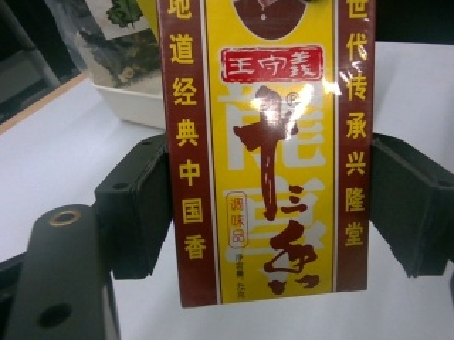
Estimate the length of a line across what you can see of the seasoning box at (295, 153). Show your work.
Physical size ≈ 5.6 cm
Edges: (170, 153), (369, 153)
Size in pixels = 369 - 170 = 199 px
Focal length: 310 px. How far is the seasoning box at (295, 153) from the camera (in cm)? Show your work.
Distance from the camera = focal length · physical size / size in pixels = 310 · 5.6 / 199 = 8.7 cm
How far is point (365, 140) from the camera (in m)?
0.089
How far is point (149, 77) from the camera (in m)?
0.315
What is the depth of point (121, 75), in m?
0.311
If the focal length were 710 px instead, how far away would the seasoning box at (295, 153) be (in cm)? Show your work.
Distance from the camera = focal length · physical size / size in pixels = 710 · 5.6 / 199 = 20.0 cm
